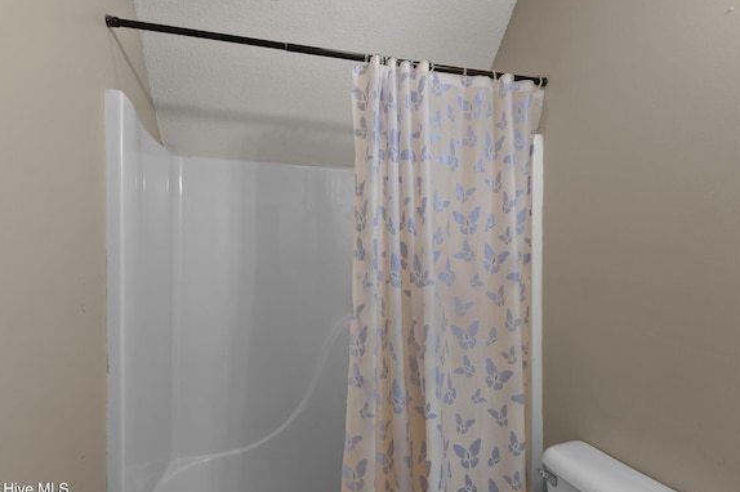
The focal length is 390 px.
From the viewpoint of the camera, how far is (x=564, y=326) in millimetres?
1389

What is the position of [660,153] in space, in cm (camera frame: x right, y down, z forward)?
(78, -25, 106)

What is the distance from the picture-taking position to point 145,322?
138 cm

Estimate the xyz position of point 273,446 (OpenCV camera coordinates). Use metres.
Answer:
(-0.47, 0.97, 1.89)

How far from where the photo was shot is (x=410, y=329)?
1286 mm

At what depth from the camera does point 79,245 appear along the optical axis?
0.91 metres

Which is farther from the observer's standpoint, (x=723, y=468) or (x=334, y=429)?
(x=334, y=429)

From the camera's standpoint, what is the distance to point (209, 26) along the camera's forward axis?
1.51 meters

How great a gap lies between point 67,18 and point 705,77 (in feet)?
4.85

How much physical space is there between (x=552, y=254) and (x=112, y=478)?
1.58 meters

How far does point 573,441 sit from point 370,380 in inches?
28.4

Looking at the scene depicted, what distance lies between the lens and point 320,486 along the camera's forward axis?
190cm

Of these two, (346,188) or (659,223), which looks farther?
(346,188)

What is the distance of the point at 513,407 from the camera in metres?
1.33

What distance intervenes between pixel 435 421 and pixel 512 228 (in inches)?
26.6

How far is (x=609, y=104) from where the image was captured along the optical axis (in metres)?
1.21

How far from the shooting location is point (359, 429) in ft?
4.00

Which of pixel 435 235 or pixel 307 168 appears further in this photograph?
pixel 307 168

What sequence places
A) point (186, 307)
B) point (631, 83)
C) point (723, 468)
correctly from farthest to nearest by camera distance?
1. point (186, 307)
2. point (631, 83)
3. point (723, 468)

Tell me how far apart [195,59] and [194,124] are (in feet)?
0.94

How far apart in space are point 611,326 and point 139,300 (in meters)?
1.51

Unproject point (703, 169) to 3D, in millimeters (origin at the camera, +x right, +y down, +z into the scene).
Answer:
(808, -187, 958)

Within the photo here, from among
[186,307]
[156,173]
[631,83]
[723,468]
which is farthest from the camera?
[186,307]
